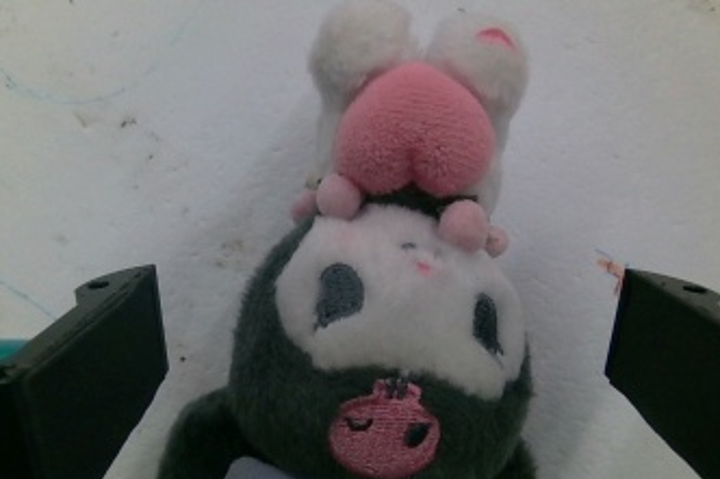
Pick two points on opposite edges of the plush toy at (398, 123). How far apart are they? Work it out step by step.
True size ≈ 3.8 cm
Endpoints: (321, 114), (506, 136)
Apparent size = √((506 - 321)² + (136 - 114)²) = 186 px
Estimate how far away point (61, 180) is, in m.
0.146
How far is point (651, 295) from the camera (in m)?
0.085
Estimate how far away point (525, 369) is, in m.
0.091
